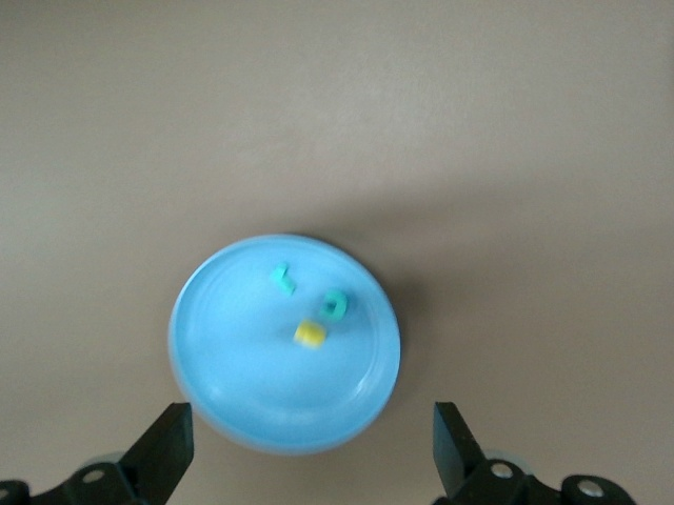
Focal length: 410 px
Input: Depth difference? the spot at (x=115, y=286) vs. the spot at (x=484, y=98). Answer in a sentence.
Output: With the spot at (x=484, y=98) set to zero depth, the spot at (x=115, y=286) sits at 5.6 centimetres.
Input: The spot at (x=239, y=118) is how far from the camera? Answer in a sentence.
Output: Measured from the camera, the spot at (x=239, y=118) is 33.0 centimetres away.
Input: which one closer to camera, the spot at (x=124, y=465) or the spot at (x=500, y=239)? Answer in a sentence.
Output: From the camera's viewpoint, the closer of the spot at (x=124, y=465) and the spot at (x=500, y=239) is the spot at (x=124, y=465).
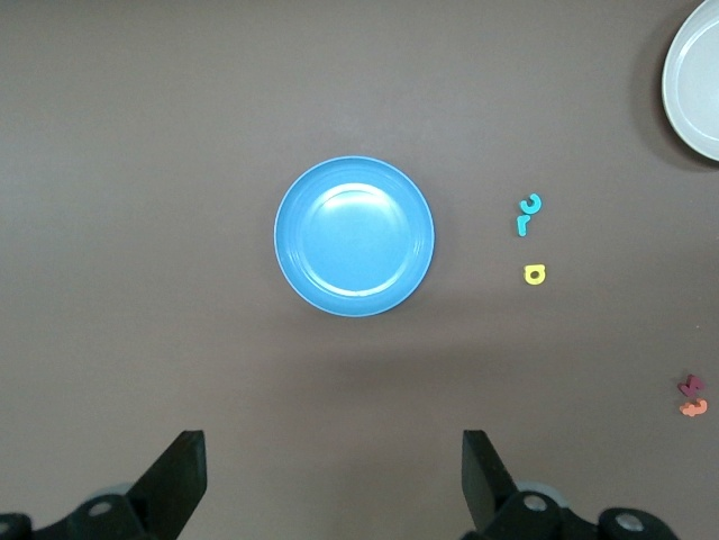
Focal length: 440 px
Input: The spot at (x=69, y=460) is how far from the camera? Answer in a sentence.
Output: Measured from the camera, the spot at (x=69, y=460) is 63.6 centimetres away.
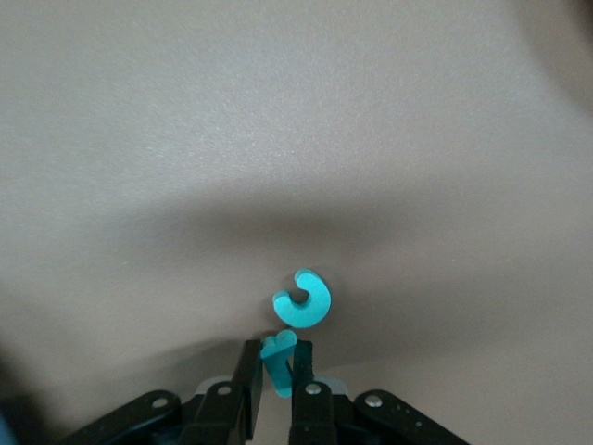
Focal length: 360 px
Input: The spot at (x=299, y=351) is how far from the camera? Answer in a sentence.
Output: Measured from the camera, the spot at (x=299, y=351) is 14.9 centimetres away.
